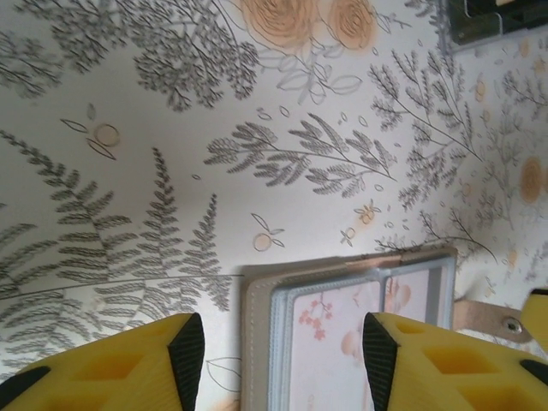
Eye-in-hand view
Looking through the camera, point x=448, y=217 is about 21.9 cm away.
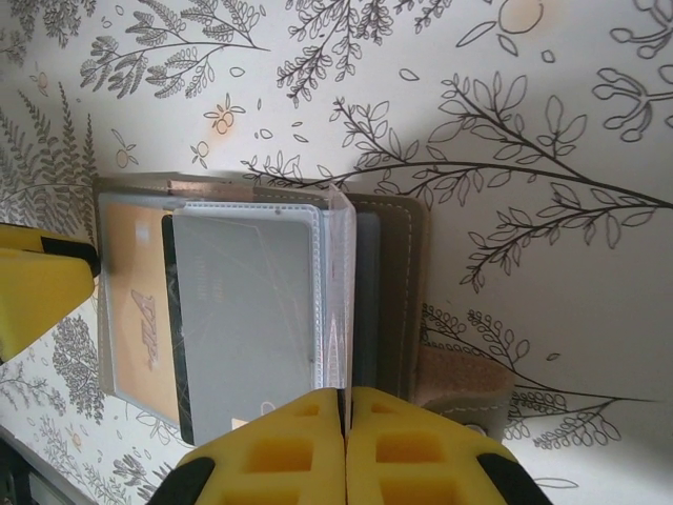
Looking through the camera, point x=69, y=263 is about 15.2 cm away.
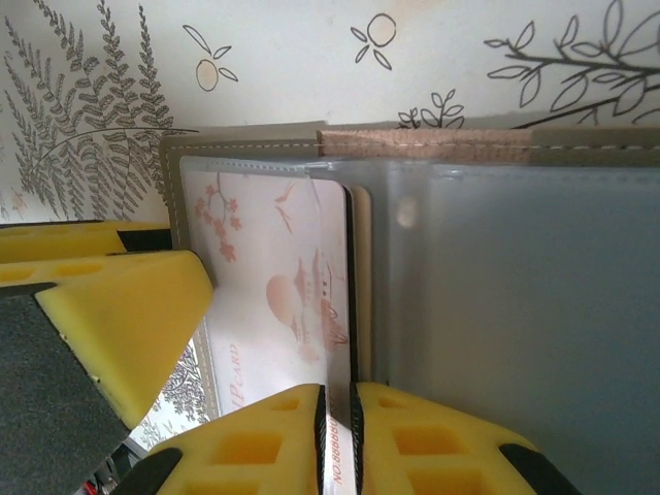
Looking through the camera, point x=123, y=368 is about 8.4 cm away.
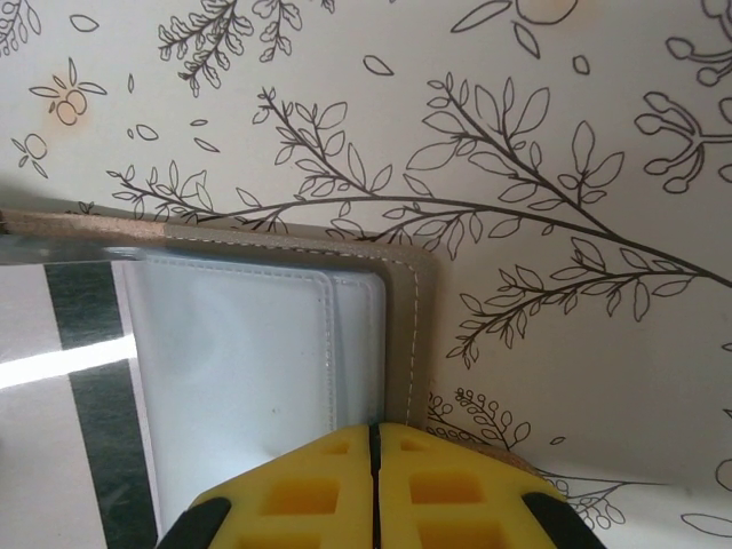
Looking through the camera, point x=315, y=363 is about 8.8 cm away.
